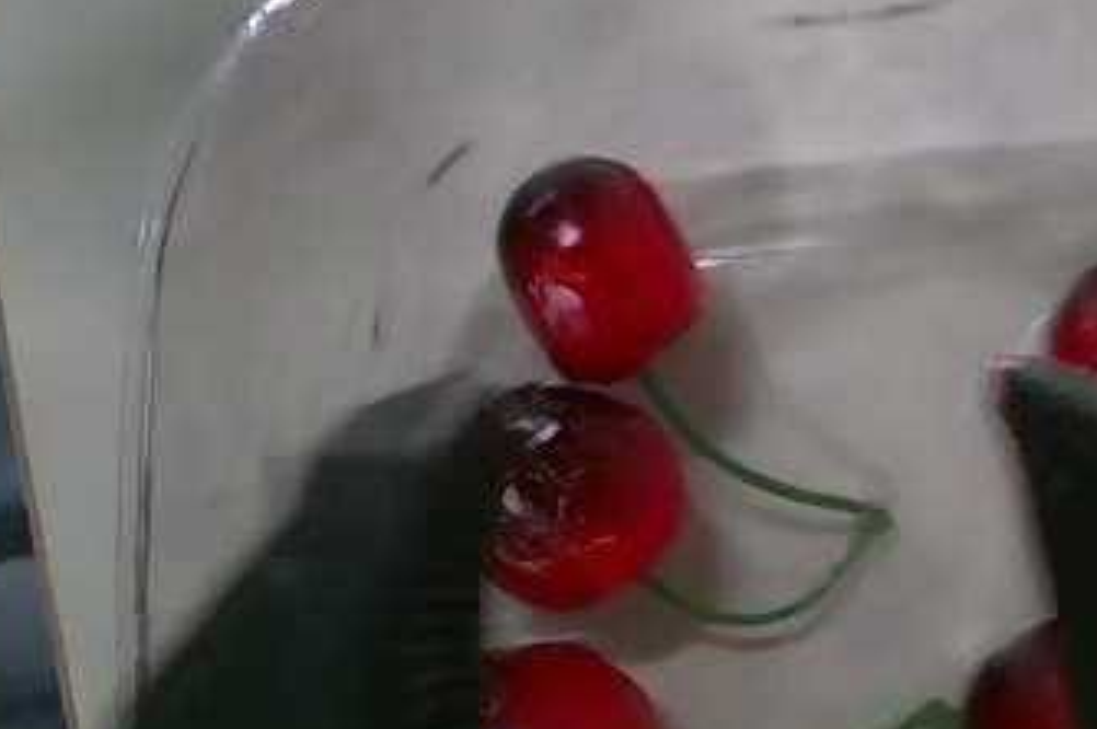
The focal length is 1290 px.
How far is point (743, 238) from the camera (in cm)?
20.2
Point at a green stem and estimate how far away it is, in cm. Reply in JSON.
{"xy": [875, 527], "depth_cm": 19.0}
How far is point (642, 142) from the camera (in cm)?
20.6
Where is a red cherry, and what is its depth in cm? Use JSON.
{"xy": [596, 264], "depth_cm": 17.6}
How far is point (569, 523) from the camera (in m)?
0.173
